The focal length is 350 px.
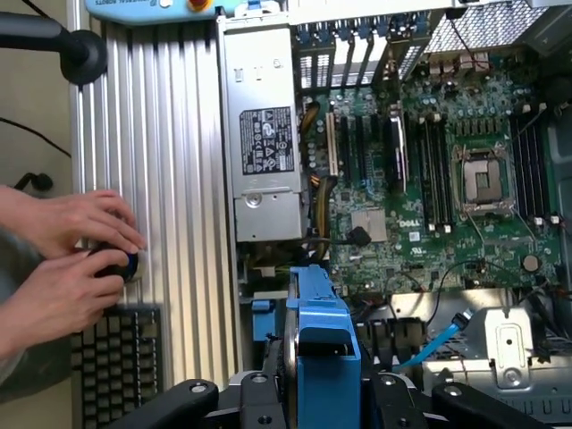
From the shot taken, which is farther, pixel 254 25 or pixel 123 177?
pixel 123 177

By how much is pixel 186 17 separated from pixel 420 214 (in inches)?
16.76

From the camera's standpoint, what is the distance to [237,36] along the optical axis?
0.349m

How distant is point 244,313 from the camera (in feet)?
1.187

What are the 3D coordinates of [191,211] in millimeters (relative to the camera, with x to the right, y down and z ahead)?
(-139, -11, 521)

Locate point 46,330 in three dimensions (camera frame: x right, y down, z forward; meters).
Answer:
(-0.268, 0.126, 0.391)

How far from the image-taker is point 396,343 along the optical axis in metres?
0.396

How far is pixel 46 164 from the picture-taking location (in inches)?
57.77

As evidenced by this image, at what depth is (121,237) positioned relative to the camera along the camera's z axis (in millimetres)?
473

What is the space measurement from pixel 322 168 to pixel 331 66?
0.131m

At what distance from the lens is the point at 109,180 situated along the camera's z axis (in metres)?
0.535

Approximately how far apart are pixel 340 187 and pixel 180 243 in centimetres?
24.6

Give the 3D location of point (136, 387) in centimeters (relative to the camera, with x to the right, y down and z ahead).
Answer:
(-20.4, 23.1, 47.7)

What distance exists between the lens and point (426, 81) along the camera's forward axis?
47.2 cm

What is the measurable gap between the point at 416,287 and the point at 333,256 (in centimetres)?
11.6

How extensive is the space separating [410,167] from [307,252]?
18.0 cm

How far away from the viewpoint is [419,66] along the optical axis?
0.470m

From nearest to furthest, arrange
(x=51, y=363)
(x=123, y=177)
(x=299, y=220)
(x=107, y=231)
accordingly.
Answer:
(x=299, y=220)
(x=107, y=231)
(x=123, y=177)
(x=51, y=363)

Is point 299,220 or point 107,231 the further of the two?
point 107,231

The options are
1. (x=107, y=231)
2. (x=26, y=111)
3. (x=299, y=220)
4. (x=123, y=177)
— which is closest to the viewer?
(x=299, y=220)

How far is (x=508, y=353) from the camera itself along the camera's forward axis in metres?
0.379

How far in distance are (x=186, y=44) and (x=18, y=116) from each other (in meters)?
1.398

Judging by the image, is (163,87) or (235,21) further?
(163,87)
